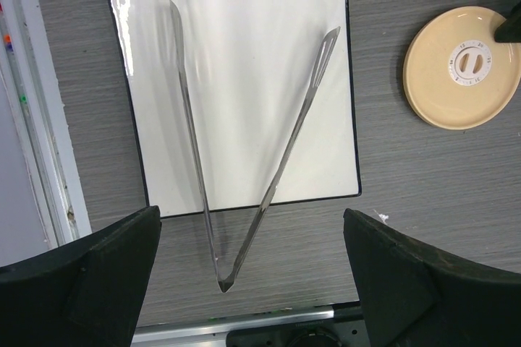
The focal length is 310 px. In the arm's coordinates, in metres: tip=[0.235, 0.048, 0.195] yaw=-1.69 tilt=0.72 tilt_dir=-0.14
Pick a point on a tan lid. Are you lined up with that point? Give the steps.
Tan lid: pixel (462, 68)
Where the gripper would land if it went straight down: (250, 167)
Error right in the image ≈ 0.210 m
Error up in the image ≈ 0.098 m
Image right, in the arm's axes = (cos(yaw), sin(yaw)) = (cos(-1.69), sin(-1.69)) = (-0.119, -0.993)
Image up, in the arm's axes = (-sin(yaw), cos(yaw)) = (0.993, -0.119)
Move = error right * image right + error up * image up = 0.210 * (-0.119, -0.993) + 0.098 * (0.993, -0.119) = (0.072, -0.220) m
Target = tip + move = (0.235, 0.048) + (0.072, -0.220) = (0.307, -0.172) m
Distance to move = sqrt(0.072^2 + (-0.220)^2) = 0.231 m
Lined up (within 0.02 m)? 0.231 >= 0.02, so no
